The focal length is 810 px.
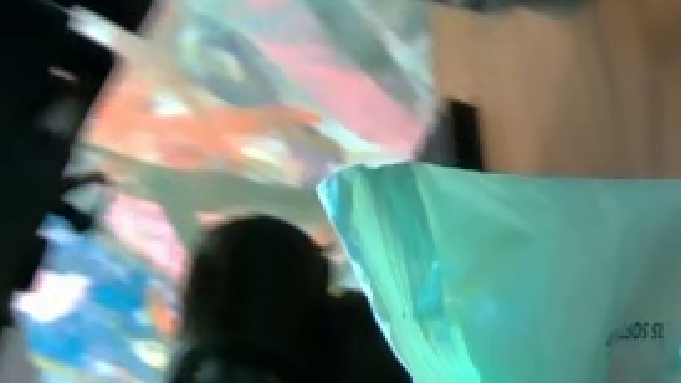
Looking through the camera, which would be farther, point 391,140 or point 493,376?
point 391,140

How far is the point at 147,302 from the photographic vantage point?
4.393 feet

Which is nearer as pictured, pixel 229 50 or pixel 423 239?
pixel 423 239

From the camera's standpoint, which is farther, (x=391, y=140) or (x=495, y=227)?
(x=391, y=140)

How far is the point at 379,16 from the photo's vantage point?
3.088 ft

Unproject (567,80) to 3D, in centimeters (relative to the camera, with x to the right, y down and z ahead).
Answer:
(12.6, -6.2, 43.5)

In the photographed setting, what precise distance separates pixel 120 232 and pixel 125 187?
0.094 meters

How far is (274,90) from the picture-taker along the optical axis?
1.033 m

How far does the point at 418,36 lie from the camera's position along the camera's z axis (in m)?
0.956

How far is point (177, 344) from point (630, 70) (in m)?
0.250

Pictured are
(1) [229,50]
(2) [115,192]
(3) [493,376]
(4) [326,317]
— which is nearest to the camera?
(3) [493,376]

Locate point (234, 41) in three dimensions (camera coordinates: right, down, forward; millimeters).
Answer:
(-114, -172, 982)

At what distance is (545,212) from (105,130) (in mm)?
1053

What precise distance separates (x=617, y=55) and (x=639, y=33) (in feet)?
0.062

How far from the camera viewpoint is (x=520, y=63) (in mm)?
510

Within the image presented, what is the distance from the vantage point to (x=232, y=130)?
1.086 metres

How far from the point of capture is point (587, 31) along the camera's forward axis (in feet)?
1.399

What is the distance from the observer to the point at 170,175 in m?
1.149

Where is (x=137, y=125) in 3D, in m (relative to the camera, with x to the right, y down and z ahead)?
(-0.244, -0.081, 1.092)

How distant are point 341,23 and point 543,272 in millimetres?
890

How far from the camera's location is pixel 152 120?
1.083 metres

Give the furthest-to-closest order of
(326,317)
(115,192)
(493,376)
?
(115,192), (326,317), (493,376)
